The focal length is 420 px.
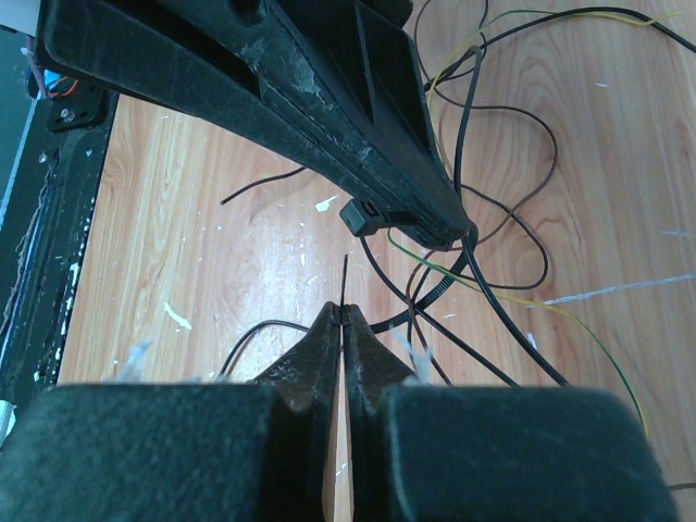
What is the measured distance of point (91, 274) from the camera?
35.8cm

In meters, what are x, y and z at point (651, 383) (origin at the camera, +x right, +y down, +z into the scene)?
(0.152, 0.062, 0.208)

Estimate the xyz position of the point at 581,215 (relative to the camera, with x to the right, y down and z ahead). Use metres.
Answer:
(0.136, -0.024, 0.242)

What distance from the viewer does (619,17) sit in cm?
26.8

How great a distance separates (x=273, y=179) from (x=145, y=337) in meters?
0.155

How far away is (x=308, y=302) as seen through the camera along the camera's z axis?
0.928 feet

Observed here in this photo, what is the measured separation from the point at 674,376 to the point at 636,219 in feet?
0.276

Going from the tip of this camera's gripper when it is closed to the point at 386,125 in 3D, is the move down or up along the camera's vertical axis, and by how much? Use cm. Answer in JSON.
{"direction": "up", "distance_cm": 5.9}

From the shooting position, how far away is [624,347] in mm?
216

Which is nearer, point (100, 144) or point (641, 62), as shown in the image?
point (641, 62)

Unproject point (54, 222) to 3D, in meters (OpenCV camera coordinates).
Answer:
(-0.276, -0.034, 0.398)

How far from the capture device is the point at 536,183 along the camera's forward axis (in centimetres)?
25.6

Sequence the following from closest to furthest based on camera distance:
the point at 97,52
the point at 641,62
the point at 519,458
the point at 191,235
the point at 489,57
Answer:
the point at 519,458, the point at 97,52, the point at 641,62, the point at 489,57, the point at 191,235

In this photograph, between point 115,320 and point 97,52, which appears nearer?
point 97,52

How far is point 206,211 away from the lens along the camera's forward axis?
13.24 inches

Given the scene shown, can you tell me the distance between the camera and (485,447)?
31mm

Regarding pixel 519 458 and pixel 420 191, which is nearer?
pixel 519 458

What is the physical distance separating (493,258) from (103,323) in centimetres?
29.9

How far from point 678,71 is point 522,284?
6.18 inches

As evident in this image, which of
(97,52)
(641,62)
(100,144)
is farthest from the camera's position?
(100,144)

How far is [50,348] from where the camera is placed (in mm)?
354

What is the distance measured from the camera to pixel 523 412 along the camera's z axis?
0.032m

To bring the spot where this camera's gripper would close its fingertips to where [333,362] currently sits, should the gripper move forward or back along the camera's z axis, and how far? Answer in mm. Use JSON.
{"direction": "back", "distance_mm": 57}

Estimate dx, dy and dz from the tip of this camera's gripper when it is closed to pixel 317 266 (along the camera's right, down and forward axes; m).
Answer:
(-0.013, -0.014, 0.140)

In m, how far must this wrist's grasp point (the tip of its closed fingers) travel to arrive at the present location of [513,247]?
0.148

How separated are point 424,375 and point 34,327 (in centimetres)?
34.2

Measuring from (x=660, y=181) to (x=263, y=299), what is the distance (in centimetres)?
25.1
